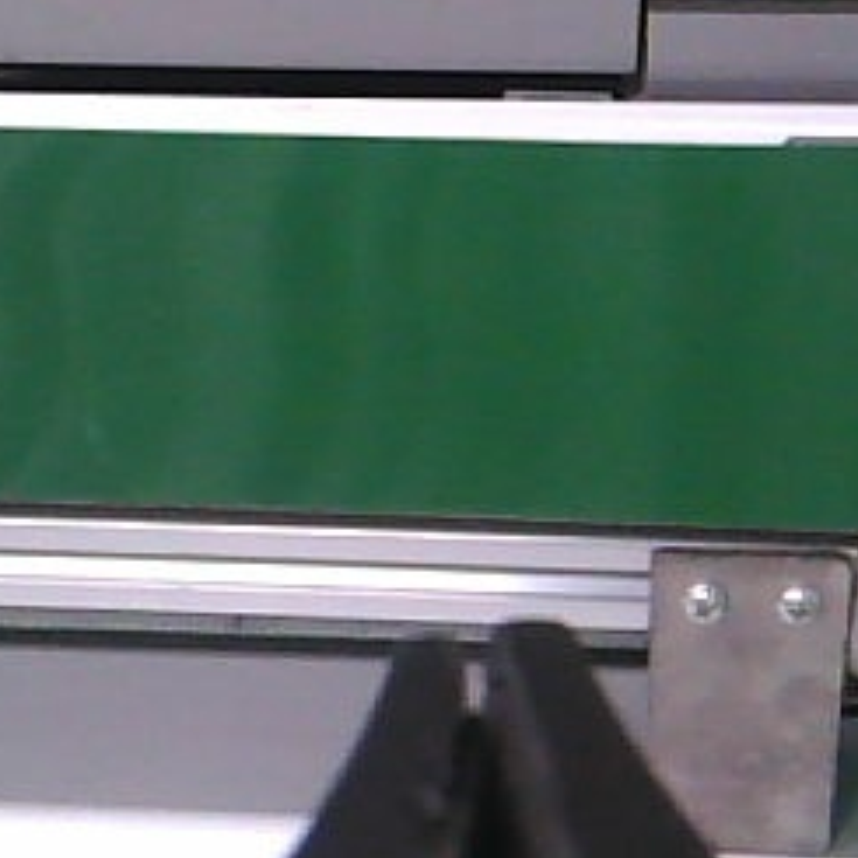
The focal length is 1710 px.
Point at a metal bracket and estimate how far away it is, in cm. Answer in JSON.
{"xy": [747, 621], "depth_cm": 29.3}
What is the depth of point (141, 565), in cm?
30.7
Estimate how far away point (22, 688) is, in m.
0.367
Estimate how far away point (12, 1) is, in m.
0.620
